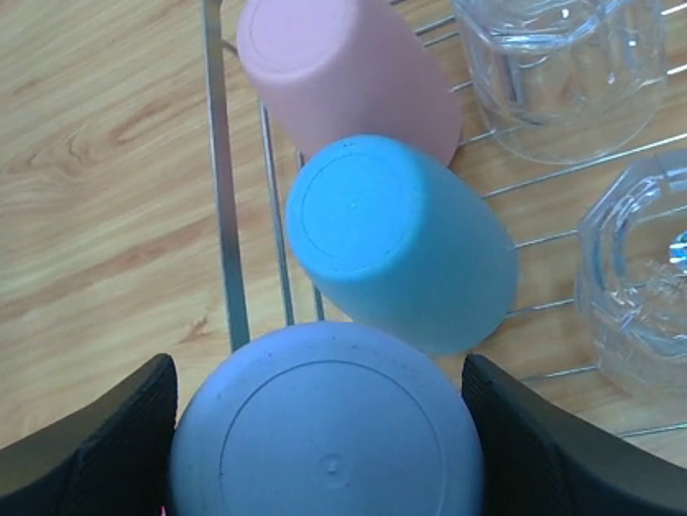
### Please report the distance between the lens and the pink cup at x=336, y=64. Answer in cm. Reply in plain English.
The camera is separated from the pink cup at x=336, y=64 by 22.8cm.

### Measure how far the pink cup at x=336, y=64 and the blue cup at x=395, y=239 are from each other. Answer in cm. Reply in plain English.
The segment joining the pink cup at x=336, y=64 and the blue cup at x=395, y=239 has a length of 7.2cm.

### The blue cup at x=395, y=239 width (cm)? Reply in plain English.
The width of the blue cup at x=395, y=239 is 6.2cm.

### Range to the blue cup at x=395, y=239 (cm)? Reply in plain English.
Relative to the camera, the blue cup at x=395, y=239 sits at a depth of 20.2cm.

